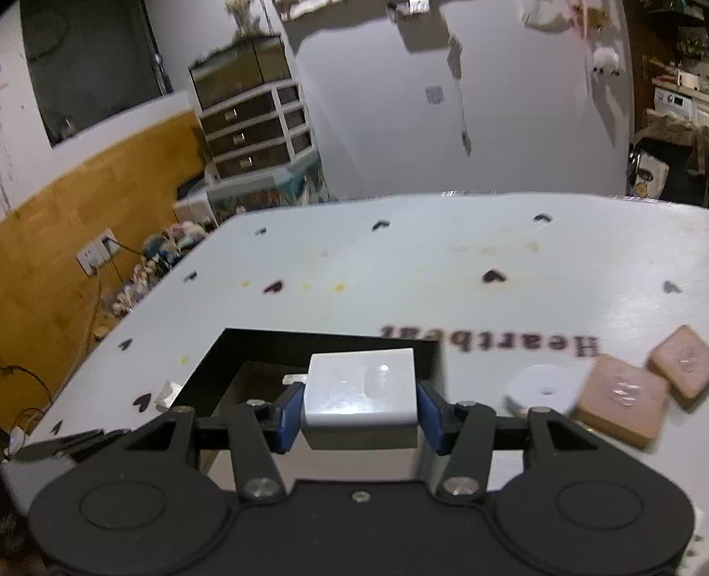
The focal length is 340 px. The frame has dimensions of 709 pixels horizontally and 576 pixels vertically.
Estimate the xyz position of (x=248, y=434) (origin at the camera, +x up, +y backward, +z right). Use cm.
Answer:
(-3.5, -7.4, -2.6)

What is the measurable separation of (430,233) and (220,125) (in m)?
0.949

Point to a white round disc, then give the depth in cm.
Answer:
[541,389], 22.9 cm

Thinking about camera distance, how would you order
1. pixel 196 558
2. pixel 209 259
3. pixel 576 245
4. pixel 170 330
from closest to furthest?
pixel 196 558 < pixel 576 245 < pixel 170 330 < pixel 209 259

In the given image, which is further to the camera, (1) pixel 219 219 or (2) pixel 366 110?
(1) pixel 219 219

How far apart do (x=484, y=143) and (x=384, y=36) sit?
1.624 ft

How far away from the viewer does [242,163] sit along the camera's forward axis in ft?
3.672

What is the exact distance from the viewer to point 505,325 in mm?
315

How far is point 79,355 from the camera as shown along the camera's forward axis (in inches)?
34.23

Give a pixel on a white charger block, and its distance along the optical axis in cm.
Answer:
(361, 389), 11.9 cm

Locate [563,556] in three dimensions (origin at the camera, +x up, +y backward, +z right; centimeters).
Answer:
(-3.9, -3.1, 3.1)

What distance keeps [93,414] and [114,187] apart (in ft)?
3.268

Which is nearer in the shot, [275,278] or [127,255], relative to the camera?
[275,278]

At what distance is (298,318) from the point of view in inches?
16.06

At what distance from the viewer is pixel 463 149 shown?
41.60 inches

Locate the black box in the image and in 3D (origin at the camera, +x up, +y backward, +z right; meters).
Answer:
(329, 336), at (-0.038, -0.263, -0.019)

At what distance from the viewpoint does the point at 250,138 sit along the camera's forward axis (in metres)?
1.052

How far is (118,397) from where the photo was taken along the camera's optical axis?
1.180 ft

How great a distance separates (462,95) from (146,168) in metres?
1.188

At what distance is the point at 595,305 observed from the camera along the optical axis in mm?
296
